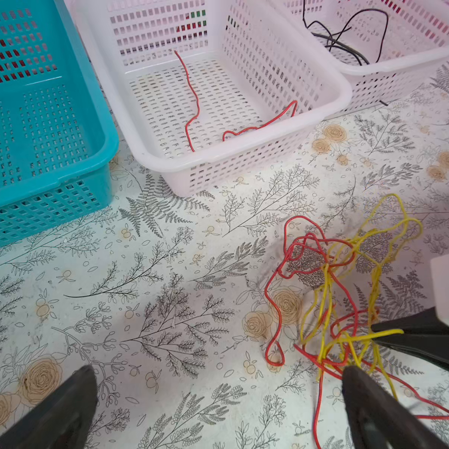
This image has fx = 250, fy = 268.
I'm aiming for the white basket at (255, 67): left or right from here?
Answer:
Right
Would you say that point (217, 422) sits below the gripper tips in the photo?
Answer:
Yes
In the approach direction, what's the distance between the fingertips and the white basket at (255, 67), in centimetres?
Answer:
42.2 cm
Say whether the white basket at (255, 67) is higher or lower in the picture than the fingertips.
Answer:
Higher
